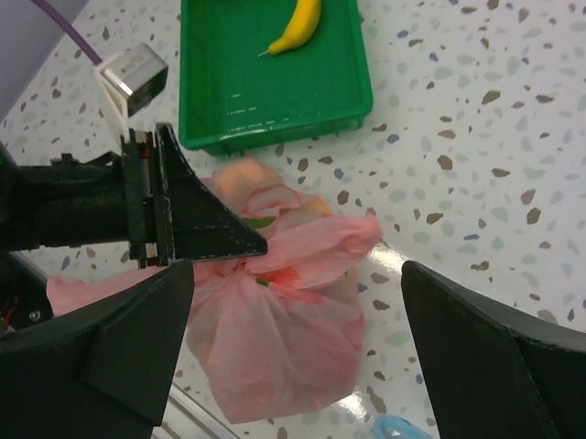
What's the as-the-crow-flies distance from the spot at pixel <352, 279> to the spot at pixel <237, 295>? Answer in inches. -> 5.9 in
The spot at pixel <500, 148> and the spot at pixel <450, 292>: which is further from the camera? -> The spot at pixel <500, 148>
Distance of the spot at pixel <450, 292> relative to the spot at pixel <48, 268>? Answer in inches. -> 23.6 in
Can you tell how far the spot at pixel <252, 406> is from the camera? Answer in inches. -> 12.4 in
